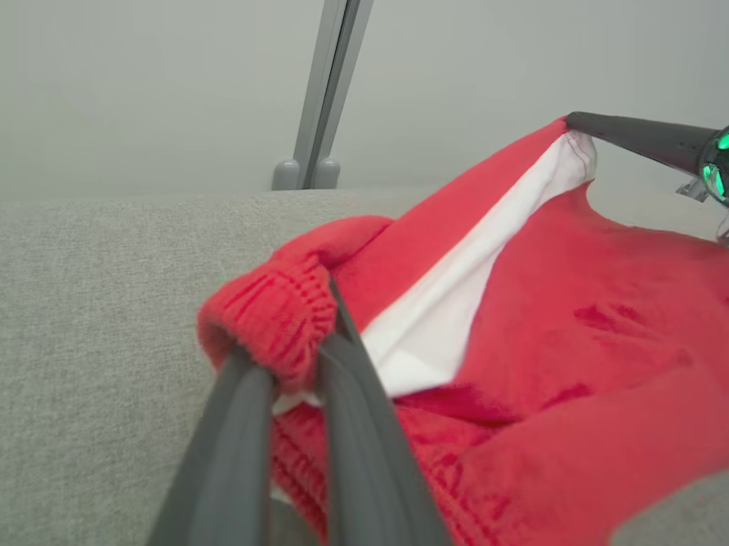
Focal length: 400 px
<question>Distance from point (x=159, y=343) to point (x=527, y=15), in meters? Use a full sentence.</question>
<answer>The direct distance between point (x=527, y=15) and point (x=159, y=343) works out to 0.66m.</answer>
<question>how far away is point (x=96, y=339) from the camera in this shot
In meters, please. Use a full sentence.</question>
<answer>The estimated depth of point (x=96, y=339) from the camera is 0.15m.</answer>
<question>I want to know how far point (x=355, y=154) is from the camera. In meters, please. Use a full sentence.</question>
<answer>The depth of point (x=355, y=154) is 0.62m.</answer>
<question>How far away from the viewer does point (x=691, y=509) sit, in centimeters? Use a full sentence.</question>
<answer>The estimated depth of point (x=691, y=509) from the camera is 18cm.</answer>
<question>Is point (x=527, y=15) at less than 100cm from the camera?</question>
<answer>yes</answer>
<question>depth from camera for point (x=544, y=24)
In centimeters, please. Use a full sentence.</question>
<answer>In this image, the depth of point (x=544, y=24) is roughly 60cm.</answer>
